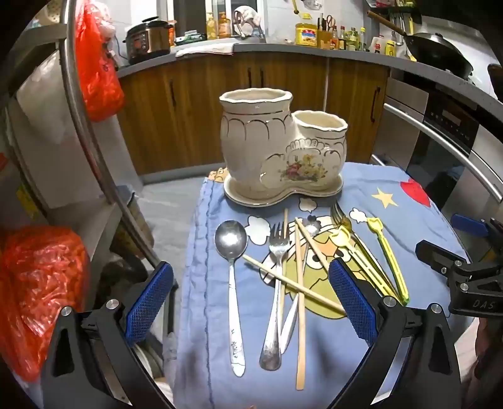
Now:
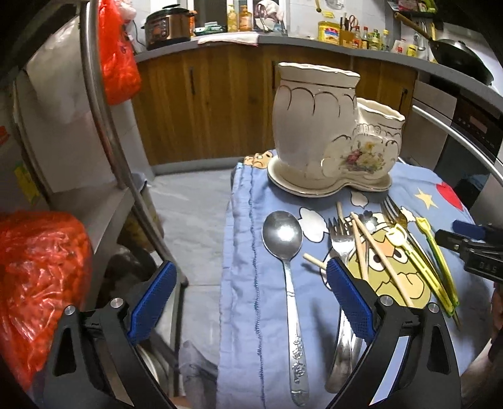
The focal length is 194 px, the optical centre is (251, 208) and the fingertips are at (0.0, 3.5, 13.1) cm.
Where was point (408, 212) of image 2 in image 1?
[361, 213]
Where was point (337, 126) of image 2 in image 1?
[268, 147]
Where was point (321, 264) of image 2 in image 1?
[258, 264]
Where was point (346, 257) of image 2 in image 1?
[282, 257]
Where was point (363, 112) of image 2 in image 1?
[300, 128]
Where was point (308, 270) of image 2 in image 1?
[250, 268]
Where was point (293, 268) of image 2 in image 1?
[236, 266]
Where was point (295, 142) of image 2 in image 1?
[237, 162]
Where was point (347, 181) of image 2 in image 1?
[293, 189]
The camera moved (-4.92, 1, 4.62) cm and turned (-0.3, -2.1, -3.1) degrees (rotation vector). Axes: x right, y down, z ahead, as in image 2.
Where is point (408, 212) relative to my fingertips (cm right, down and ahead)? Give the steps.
Same point in image 1: (361, 213)
Lens distortion: too large to triangulate
Depth ≈ 21.1 cm
Right of the camera ≈ 22.6 cm
Down from the camera ≈ 0.6 cm
Offset = (right, down, depth) - fingertips = (22.6, 0.6, 21.1) - (0.0, 3.5, 13.1) = (22.6, -2.9, 8.0) cm
Would closing now pinch that exact spot? no
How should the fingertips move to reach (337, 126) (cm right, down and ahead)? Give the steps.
Same point in image 1: (268, 147)
Lens distortion: too large to triangulate
Depth ≈ 15.3 cm
Right of the camera ≈ 7.8 cm
Down from the camera ≈ -7.4 cm
Offset = (right, down, depth) - fingertips = (7.8, -7.4, 15.3) - (0.0, 3.5, 13.1) = (7.8, -10.9, 2.2) cm
Would closing now pinch that exact spot? no
